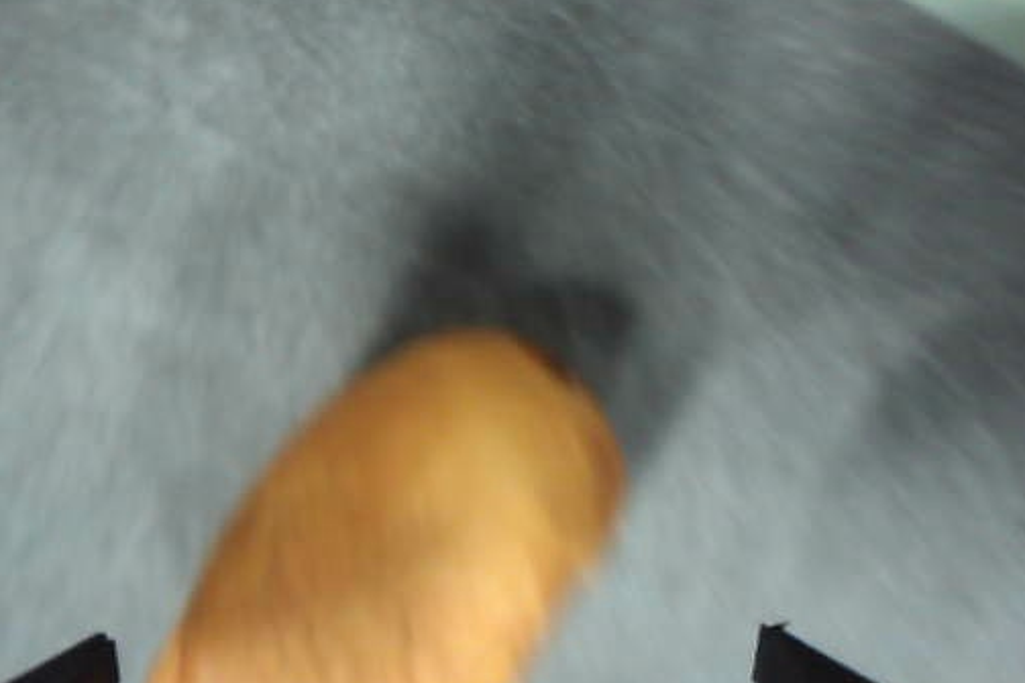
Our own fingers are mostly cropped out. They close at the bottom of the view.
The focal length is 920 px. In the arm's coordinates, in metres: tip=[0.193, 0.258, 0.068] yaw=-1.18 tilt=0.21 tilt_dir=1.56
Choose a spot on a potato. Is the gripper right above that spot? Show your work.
Potato: at (390, 590)
Spot straight below the gripper: (444, 659)
Gap right in the picture: about -0.007 m
Gap up in the picture: about 0.009 m
Picture right, in the arm's axes = (cos(yaw), sin(yaw)) = (cos(-1.18), sin(-1.18)) = (0.381, -0.925)
Picture up, in the arm's axes = (-sin(yaw), cos(yaw)) = (0.925, 0.381)
Move = gap right * picture right + gap up * picture up = -0.007 * (0.381, -0.925) + 0.009 * (0.925, 0.381) = (0.006, 0.010) m
Goal = tip + move = (0.193, 0.258) + (0.006, 0.010) = (0.199, 0.268) m
Distance to move = sqrt(0.006^2 + 0.010^2) = 0.012 m
Lined up (within 0.02 m)? 0.012 < 0.02, so yes
